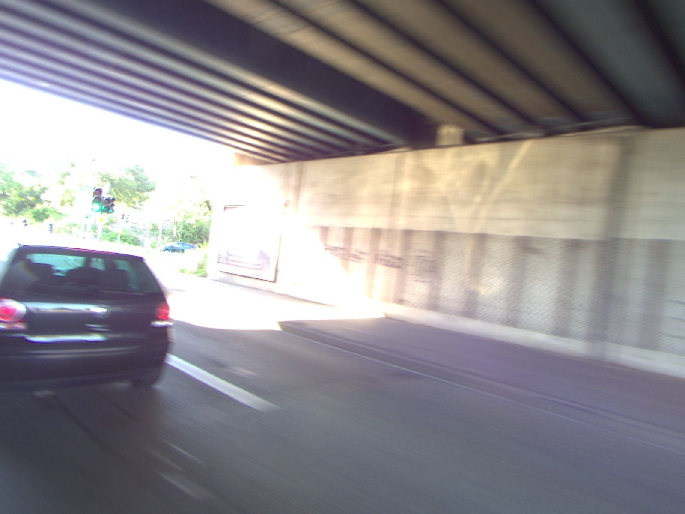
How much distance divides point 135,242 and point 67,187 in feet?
40.4

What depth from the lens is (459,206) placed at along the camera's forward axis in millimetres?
10732

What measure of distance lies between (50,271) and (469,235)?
895 centimetres

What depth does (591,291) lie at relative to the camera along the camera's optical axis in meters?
8.54

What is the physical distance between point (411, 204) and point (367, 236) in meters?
1.67

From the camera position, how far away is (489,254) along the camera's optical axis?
1007 centimetres

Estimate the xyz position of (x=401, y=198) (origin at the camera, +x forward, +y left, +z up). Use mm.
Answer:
(11977, -1686, 1600)

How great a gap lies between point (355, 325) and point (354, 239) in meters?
3.66

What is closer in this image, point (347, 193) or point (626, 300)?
point (626, 300)

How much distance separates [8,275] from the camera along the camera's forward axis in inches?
129

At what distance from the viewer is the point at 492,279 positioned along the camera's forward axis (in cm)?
994

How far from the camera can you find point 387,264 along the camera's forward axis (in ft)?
39.4

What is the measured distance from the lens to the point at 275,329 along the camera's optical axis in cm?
926

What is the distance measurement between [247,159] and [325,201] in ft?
20.1

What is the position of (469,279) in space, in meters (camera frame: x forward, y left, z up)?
(10.33, -3.15, -0.53)

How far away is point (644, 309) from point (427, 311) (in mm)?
4742

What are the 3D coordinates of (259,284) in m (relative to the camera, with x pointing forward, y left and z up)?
(15.92, 3.11, -0.99)

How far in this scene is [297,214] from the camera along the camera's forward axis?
48.8ft

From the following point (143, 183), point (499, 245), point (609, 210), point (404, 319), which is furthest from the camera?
point (143, 183)

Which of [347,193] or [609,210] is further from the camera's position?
[347,193]

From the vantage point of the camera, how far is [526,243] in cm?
948

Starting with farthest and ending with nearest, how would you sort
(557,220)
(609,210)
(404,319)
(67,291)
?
(404,319) → (557,220) → (609,210) → (67,291)

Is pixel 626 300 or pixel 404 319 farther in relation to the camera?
pixel 404 319
